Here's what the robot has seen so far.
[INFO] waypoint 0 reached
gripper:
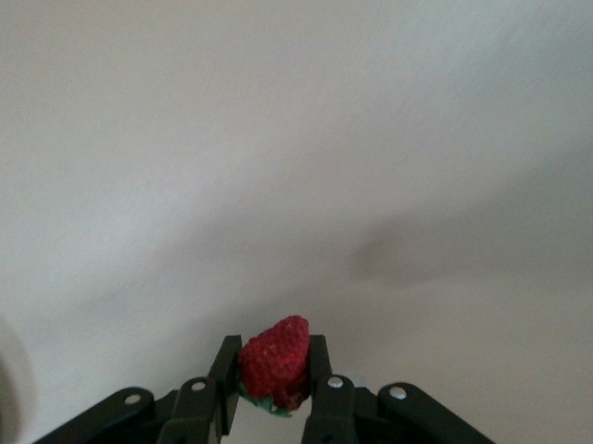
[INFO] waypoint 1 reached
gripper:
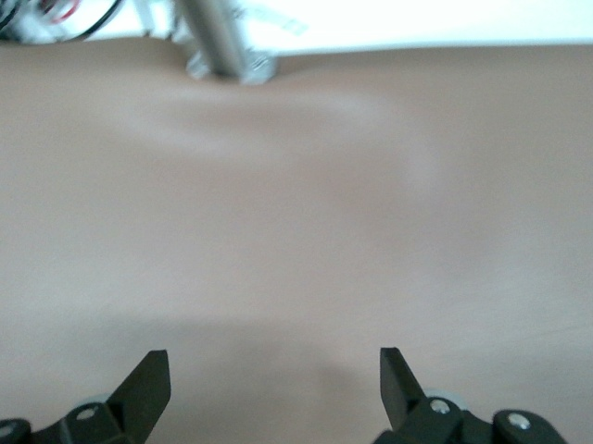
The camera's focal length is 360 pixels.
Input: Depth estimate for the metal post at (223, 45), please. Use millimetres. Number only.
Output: 305
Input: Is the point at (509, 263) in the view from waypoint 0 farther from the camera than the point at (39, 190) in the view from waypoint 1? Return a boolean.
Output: false
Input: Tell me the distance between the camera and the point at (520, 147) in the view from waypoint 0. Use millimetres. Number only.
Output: 209
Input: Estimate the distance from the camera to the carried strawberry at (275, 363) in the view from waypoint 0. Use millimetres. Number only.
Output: 133
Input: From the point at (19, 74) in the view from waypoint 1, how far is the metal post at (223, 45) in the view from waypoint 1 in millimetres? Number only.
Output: 235
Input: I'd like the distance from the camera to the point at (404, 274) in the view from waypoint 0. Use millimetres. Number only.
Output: 237
